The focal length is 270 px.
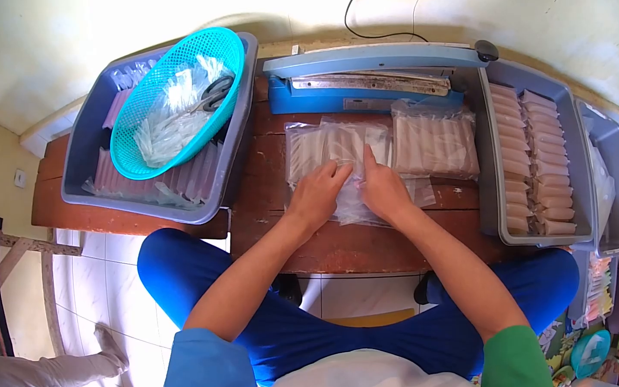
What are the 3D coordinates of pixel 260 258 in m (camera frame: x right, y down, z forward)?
(-0.073, 0.094, 0.375)

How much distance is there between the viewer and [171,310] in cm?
35.7

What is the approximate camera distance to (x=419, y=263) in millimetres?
471

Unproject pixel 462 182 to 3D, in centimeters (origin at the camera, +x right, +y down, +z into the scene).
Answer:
(31.4, -2.5, 48.2)

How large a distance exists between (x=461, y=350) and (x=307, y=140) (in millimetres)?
515

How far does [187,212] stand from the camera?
0.370 m

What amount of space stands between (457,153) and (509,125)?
14.4 cm

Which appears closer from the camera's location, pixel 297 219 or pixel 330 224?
pixel 297 219

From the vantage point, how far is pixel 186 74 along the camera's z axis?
44.9 cm

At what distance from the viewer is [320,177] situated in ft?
1.382

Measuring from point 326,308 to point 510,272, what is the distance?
1.700 ft

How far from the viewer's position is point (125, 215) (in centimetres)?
53.4

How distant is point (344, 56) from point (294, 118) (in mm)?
188

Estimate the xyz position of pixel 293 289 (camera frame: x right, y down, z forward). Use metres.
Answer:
(-0.047, 0.262, 0.691)

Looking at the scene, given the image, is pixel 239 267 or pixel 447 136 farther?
pixel 447 136

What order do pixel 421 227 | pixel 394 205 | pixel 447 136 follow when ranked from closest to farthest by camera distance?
pixel 421 227 < pixel 394 205 < pixel 447 136

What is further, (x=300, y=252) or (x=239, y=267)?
(x=300, y=252)

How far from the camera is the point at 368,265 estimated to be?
0.474m

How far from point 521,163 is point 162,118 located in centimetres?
75.9

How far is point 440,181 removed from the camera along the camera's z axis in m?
0.483

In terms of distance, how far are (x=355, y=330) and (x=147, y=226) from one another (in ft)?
1.688

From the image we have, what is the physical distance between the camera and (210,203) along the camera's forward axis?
367mm

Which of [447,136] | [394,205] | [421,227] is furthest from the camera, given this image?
[447,136]
